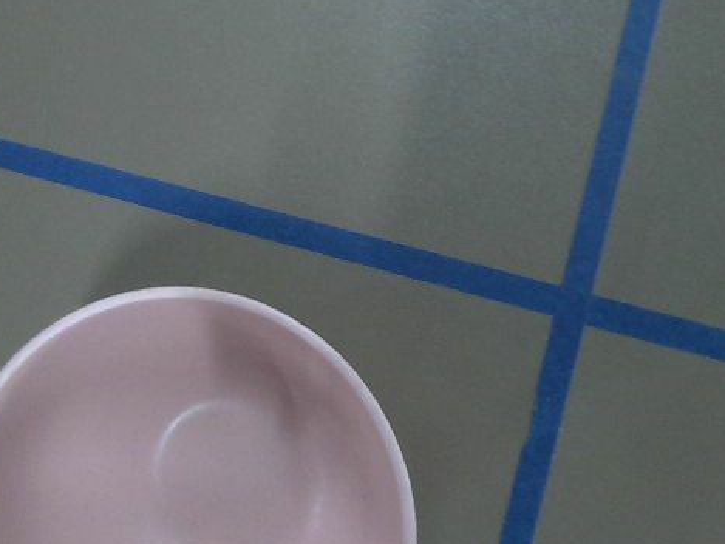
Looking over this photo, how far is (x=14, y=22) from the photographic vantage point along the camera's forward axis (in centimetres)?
24.9

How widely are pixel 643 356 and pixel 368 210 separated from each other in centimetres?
10.1

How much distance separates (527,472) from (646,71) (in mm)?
137

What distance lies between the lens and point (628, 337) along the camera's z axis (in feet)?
0.767

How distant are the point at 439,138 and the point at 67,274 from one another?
0.447 feet

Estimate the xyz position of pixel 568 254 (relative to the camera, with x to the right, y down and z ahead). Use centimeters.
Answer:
(6.7, -0.6, 23.6)

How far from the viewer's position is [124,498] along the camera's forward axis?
230mm

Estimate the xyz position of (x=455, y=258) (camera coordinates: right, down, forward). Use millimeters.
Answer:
(31, -4, 238)

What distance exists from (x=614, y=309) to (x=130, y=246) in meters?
0.163

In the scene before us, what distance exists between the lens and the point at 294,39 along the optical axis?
243mm

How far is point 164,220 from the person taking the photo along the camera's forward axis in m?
0.244

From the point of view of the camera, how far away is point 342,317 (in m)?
0.239

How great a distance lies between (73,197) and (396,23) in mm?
127

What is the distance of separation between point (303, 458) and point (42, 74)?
16.2 centimetres

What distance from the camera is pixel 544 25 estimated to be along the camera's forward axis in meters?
0.238

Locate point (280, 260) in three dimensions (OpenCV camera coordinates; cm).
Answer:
(-2.8, -0.4, 24.1)

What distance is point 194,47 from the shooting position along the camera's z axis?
0.804 feet

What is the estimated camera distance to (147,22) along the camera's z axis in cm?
24.6
